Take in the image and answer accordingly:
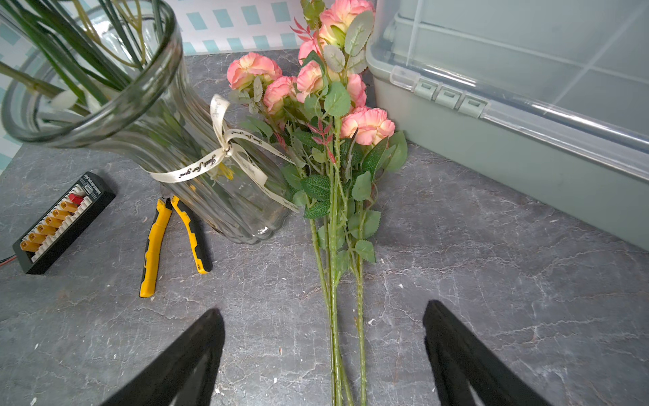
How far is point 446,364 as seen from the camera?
0.082 meters

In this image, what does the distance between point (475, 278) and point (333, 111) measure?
22.0 cm

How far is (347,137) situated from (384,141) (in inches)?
1.67

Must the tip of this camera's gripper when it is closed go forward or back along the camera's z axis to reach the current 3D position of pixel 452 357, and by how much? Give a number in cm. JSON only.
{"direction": "back", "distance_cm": 1.8}

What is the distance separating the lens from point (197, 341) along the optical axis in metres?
0.079

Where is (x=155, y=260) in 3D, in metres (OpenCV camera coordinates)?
(-0.220, 0.080, 0.306)

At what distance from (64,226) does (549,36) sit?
0.592 metres

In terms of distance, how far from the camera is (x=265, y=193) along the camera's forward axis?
225 mm

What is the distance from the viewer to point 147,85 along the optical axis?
0.114m

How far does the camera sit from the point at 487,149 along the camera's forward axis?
228mm

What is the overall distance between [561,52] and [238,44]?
530 millimetres

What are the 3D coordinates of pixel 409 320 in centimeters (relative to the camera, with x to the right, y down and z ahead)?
(9.3, 11.9, 23.4)

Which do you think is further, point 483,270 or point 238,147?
point 483,270

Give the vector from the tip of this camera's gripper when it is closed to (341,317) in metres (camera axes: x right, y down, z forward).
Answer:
(0.024, 0.071, 0.151)

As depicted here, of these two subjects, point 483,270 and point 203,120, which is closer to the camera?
point 203,120

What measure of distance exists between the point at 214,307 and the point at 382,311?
0.650ft

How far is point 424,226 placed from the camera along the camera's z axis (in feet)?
0.871

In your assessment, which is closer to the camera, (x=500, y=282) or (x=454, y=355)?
(x=454, y=355)

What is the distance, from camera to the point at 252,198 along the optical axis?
0.221 metres

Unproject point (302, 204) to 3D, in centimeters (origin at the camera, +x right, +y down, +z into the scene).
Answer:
(-2.2, 0.9, 29.7)

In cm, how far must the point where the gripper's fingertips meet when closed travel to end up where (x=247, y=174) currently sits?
13.9

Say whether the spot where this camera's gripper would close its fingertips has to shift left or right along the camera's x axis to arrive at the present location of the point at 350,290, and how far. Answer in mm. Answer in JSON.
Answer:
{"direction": "right", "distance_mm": 34}

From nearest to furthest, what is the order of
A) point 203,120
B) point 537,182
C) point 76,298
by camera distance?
point 203,120 < point 537,182 < point 76,298

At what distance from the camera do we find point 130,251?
0.327m

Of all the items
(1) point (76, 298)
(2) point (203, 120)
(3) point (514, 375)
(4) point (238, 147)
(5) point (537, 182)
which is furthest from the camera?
(1) point (76, 298)

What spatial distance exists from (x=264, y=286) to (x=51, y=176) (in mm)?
474

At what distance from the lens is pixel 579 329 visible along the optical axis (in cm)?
20.7
